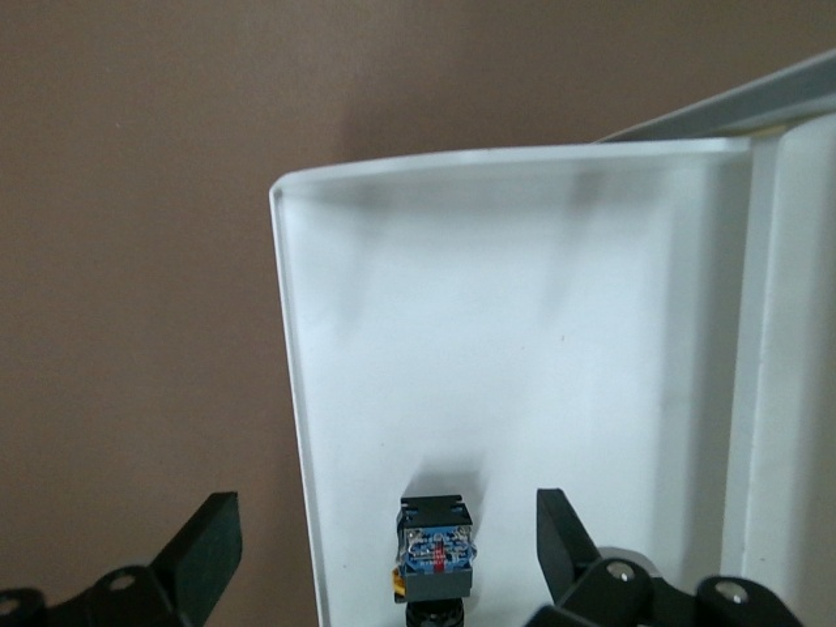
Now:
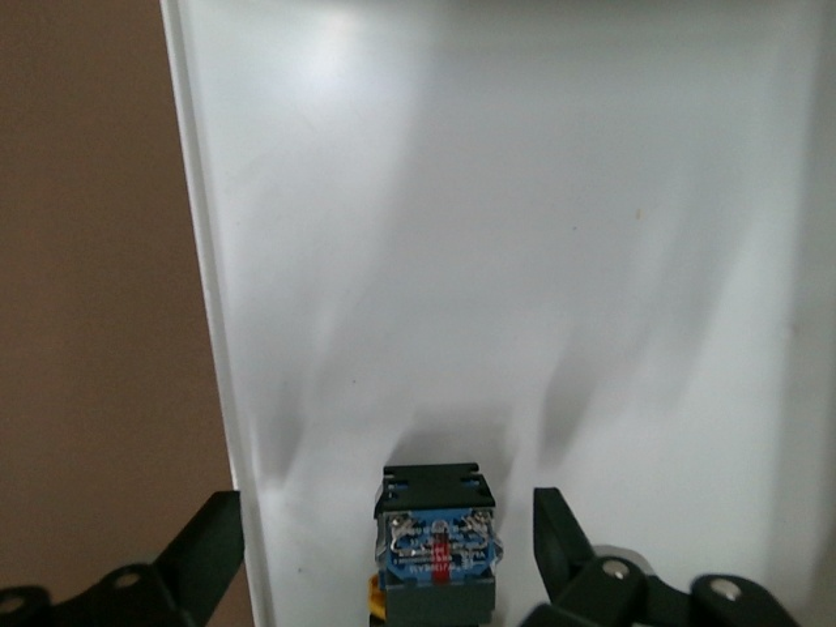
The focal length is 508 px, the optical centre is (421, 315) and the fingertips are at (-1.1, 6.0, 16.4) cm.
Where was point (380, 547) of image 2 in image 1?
[402, 550]
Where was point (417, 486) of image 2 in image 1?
[423, 512]
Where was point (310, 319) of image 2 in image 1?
[356, 407]
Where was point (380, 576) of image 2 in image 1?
[400, 569]
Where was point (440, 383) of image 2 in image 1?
[438, 444]
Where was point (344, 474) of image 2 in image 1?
[375, 504]
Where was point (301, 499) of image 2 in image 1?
[347, 520]
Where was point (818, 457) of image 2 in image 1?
[681, 486]
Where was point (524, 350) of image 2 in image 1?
[491, 423]
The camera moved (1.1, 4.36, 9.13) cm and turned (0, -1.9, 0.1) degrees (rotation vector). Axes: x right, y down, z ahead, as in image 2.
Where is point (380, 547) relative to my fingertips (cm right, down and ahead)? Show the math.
Same point in image 1: (402, 550)
Lens distortion: small
With the camera's turn undone = (402, 550) rotated by (0, 1.9, -0.1) degrees = (419, 550)
Disparity in x = 419 - 380 = 39 px
Pixels from centre = 419 - 421 = -2 px
Depth = (focal length * move right - pixels from centre * move ahead) / disparity = (508 * 1.1 - (-2) * 9.13) / 39 = (558.8 - (-18.26)) / 39 = 577.06 / 39 = 14.8 cm
Right of the camera = (x - centre x) * depth / focal length = (380 - 421) * 14.8 / 508 = -1.2 cm
Down from the camera = (y - centre y) * depth / focal length = (547 - 315) * 14.8 / 508 = 6.8 cm
From the fingertips = (right, down, depth) - fingertips = (-1.2, 6.8, 14.8) - (-1.1, 6.0, 16.4) = (-0.1, 0.8, -1.6) cm
Would closing now pinch that exact spot? yes
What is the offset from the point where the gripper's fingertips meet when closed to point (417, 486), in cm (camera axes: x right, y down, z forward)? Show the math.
Same point in image 1: (423, 512)
Lens distortion: small
With the camera's turn undone = (423, 512) rotated by (0, 1.9, -0.1) degrees = (440, 512)
Disparity in y = 512 - 486 = 26 px
Pixels from centre = 512 - 315 = 197 px
Depth = (focal length * move down - pixels from centre * move ahead) / disparity = (508 * 4.36 - 197 * 9.13) / 26 = (2214.88 - 1798.61) / 26 = 416.27 / 26 = 16.0 cm
Right of the camera = (x - centre x) * depth / focal length = (417 - 421) * 16.0 / 508 = -0.1 cm
Down from the camera = (y - centre y) * depth / focal length = (486 - 315) * 16.0 / 508 = 5.4 cm
From the fingertips = (right, down, depth) - fingertips = (-0.1, 5.4, 16.0) - (-1.1, 6.0, 16.4) = (1.0, -0.6, -0.4) cm
Would closing now pinch that exact spot? yes
